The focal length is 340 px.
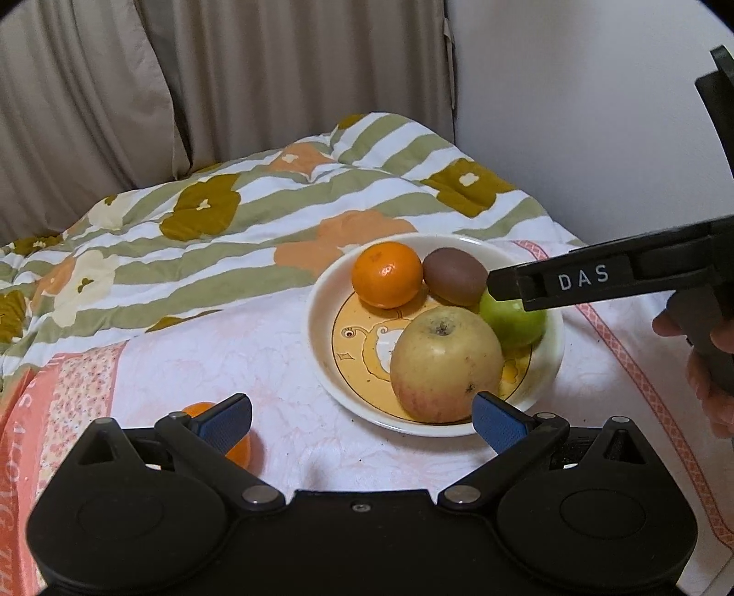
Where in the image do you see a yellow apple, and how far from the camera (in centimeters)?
[446, 363], 18.6 centimeters

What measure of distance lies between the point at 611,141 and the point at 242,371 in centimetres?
89.7

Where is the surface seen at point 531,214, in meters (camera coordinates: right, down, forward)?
(0.343, -0.210, 0.608)

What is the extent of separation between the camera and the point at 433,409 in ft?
0.627

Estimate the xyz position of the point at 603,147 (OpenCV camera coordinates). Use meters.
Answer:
(0.596, -0.425, 0.610)

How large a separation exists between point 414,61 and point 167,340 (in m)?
1.313

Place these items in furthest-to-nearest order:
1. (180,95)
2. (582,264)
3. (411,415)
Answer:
1. (180,95)
2. (411,415)
3. (582,264)

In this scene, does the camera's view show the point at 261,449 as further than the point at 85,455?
Yes

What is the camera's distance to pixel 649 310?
23.4cm

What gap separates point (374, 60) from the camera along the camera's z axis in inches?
40.02

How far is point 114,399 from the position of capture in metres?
0.258

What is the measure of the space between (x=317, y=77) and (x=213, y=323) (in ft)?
3.704

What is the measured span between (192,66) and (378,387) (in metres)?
1.183

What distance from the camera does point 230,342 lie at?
29.3 centimetres

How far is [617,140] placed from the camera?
55.6 cm

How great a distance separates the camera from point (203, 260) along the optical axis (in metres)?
0.694

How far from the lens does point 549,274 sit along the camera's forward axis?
0.123 m

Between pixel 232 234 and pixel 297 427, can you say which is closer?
pixel 297 427
